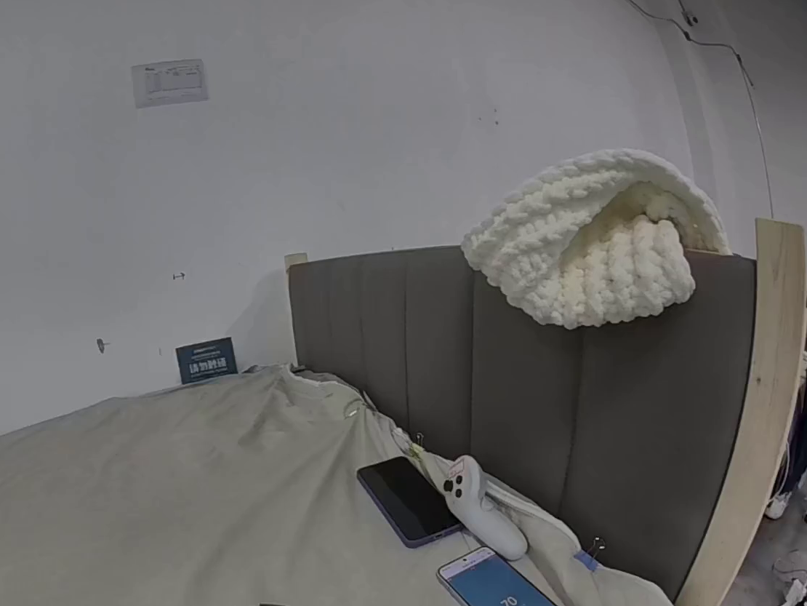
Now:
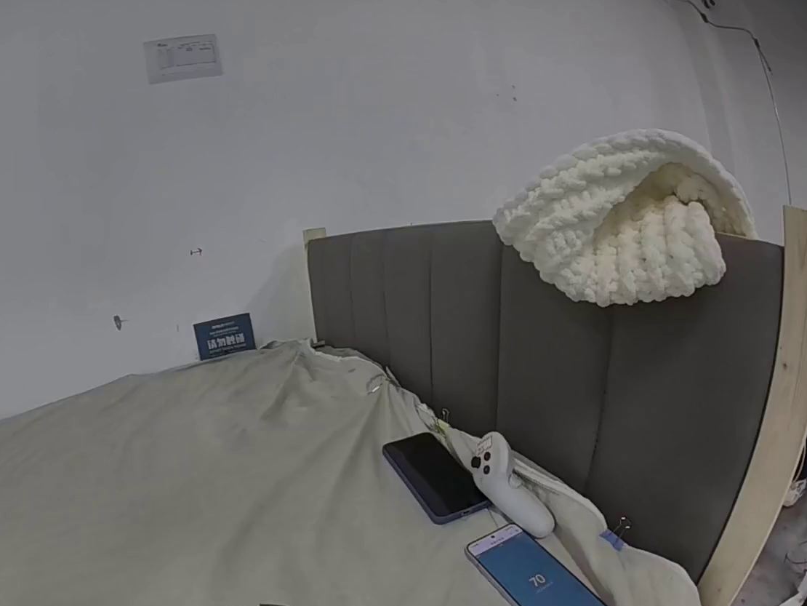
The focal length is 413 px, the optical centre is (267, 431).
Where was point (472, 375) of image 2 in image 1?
[447, 398]
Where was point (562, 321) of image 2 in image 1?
[532, 343]
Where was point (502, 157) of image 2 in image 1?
[483, 181]
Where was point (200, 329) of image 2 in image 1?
[182, 353]
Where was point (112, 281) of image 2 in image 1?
[95, 304]
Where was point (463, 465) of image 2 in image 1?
[436, 489]
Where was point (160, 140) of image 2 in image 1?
[145, 164]
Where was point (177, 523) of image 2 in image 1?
[152, 546]
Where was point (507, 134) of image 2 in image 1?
[488, 158]
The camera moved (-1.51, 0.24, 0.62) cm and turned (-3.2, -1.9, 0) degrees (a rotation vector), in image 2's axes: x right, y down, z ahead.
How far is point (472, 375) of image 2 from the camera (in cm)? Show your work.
Match in image 1: (447, 398)
Lens distortion: too large to triangulate
Estimated depth ≈ 52.2 cm
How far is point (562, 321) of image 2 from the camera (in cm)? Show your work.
Match in image 1: (532, 343)
Lens distortion: too large to triangulate
Estimated depth ≈ 34.3 cm
